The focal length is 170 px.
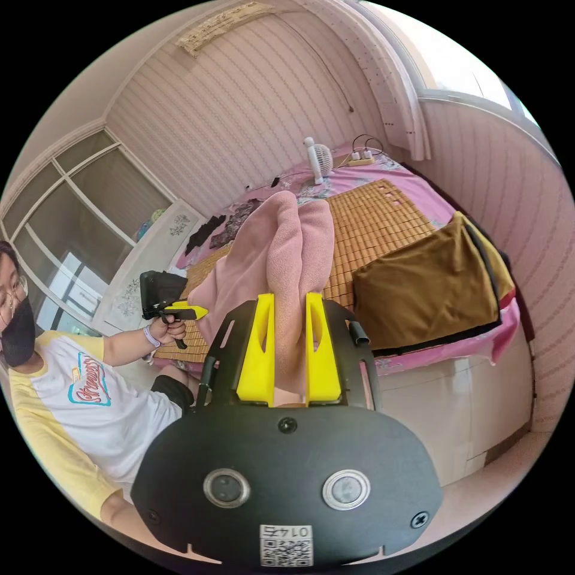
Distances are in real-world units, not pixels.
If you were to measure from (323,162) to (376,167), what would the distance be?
0.363m

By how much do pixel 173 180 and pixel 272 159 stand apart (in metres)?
1.434

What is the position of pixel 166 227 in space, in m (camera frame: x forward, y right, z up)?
(1.733, -1.564, 0.834)

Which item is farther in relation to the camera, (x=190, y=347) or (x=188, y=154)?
(x=188, y=154)

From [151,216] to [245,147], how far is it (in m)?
1.535

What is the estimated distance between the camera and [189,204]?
6.810 ft

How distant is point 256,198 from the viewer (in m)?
1.548

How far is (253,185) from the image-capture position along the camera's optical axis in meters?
1.909

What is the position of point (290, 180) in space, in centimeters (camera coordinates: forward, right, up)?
(138.7, 2.4, 105.6)

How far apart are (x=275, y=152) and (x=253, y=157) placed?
274mm

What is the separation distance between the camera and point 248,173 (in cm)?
177.5

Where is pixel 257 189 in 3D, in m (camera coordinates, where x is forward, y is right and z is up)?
(1.774, -0.372, 1.227)

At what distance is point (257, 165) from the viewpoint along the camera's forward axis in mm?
1685

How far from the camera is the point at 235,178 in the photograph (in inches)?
71.31

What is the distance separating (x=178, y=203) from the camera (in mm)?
1911

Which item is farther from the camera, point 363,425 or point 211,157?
point 211,157

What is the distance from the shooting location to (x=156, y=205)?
1806 millimetres

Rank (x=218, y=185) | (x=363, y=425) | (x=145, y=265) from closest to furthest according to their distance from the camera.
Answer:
1. (x=363, y=425)
2. (x=145, y=265)
3. (x=218, y=185)

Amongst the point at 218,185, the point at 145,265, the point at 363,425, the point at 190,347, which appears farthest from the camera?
the point at 218,185

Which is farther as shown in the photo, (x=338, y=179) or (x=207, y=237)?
(x=207, y=237)

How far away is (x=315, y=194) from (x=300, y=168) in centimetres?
79.0

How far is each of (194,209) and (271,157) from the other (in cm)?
137.7

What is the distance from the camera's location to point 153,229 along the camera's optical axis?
157.6cm
